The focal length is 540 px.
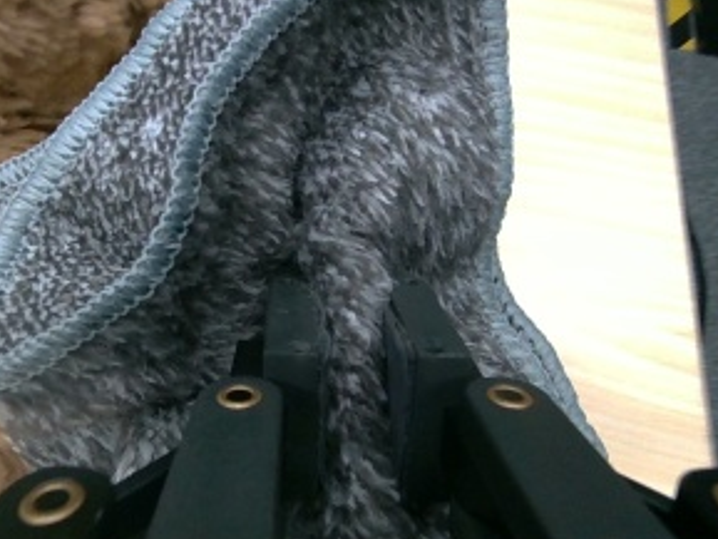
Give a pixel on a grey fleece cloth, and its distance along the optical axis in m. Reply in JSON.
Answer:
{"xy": [269, 165], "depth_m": 0.094}

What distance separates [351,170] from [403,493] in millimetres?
56

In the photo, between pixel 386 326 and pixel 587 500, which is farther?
pixel 386 326

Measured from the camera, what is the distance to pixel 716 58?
1200mm

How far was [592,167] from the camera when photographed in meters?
0.22

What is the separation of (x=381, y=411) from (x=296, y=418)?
0.056ft

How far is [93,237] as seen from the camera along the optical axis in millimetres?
86

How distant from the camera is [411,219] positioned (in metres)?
0.10

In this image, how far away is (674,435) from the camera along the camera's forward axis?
0.589ft

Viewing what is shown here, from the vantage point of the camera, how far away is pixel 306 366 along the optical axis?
7.5 cm

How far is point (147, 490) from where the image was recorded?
64 millimetres

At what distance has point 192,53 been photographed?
0.09 m

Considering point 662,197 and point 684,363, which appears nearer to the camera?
point 684,363

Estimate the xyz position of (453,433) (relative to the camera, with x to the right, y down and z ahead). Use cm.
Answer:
(1.3, 2.3, 7.8)

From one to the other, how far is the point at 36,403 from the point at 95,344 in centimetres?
1.6

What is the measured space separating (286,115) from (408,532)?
0.07 meters

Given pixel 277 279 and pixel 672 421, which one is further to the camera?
pixel 672 421

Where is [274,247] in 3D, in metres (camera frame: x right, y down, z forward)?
(-0.016, -0.004, 0.099)
